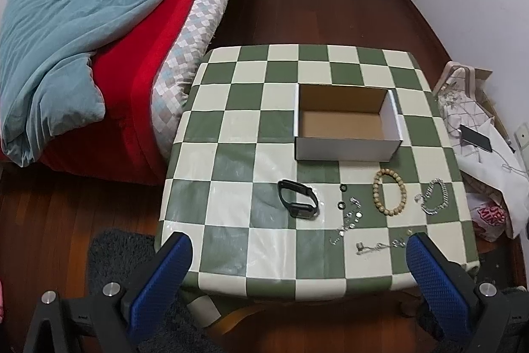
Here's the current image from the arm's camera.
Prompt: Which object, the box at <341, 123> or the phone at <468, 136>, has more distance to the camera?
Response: the phone

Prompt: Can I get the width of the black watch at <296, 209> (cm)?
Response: Probably around 6 centimeters.

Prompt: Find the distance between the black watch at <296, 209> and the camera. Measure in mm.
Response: The depth is 394 millimeters.

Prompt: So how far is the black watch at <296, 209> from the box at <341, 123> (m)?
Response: Just about 0.21 meters.

